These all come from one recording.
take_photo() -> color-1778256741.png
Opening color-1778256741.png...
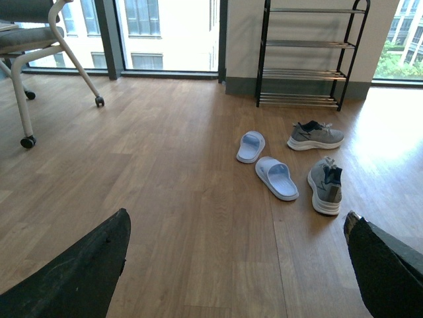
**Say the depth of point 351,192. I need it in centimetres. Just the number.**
90

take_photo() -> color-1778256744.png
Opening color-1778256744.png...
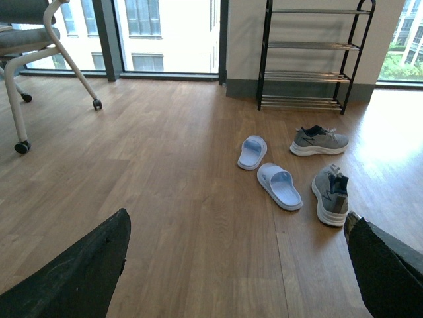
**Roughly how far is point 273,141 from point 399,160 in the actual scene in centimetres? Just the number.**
51

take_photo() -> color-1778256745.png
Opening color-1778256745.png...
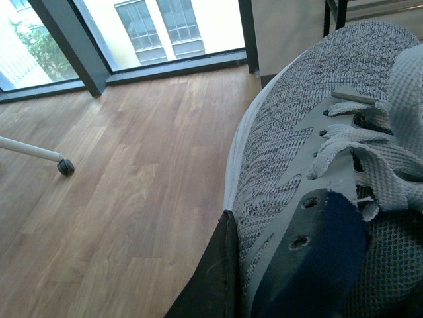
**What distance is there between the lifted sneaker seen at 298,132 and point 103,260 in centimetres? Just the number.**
74

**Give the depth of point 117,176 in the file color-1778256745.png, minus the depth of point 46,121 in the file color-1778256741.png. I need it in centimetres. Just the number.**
-50

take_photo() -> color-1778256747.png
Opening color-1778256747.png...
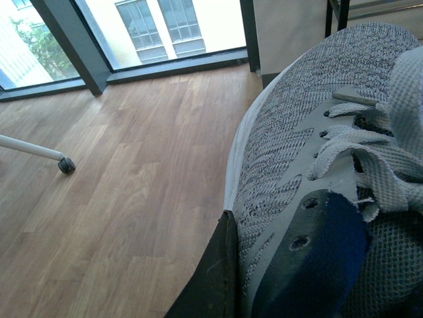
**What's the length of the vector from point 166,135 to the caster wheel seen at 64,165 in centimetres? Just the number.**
41

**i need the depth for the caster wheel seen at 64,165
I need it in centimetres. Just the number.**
102

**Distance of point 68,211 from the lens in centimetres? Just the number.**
88

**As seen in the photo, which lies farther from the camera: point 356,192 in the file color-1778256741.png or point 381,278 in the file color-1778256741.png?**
point 356,192 in the file color-1778256741.png

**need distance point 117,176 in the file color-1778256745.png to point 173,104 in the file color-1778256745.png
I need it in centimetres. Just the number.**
43

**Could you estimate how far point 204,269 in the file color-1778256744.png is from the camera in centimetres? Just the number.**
66

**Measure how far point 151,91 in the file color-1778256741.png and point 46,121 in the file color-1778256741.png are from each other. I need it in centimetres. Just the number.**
67

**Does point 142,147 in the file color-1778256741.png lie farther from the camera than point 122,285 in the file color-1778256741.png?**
yes

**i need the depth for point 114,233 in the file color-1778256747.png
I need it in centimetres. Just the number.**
76

